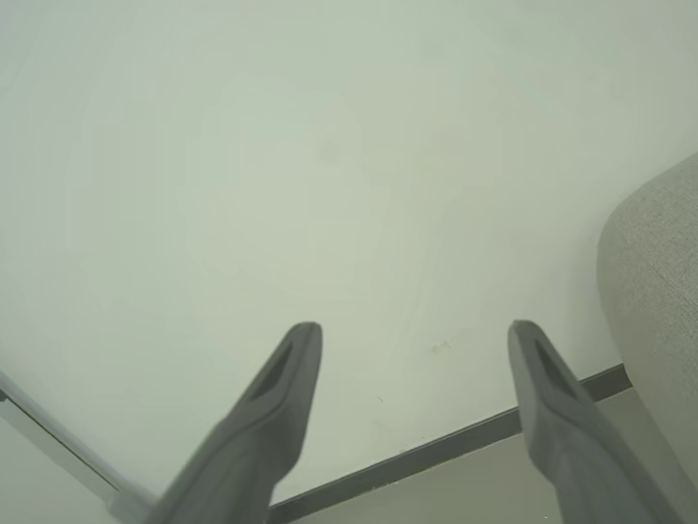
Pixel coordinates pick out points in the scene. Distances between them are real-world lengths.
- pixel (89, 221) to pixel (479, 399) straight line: 57.3 centimetres
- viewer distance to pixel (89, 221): 64.7 centimetres
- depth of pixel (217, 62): 54.5 centimetres
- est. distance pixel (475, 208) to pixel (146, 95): 38.4 centimetres
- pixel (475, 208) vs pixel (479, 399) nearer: pixel (475, 208)
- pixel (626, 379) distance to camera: 60.8 centimetres
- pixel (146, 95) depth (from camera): 57.2 centimetres
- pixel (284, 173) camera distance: 58.0 centimetres
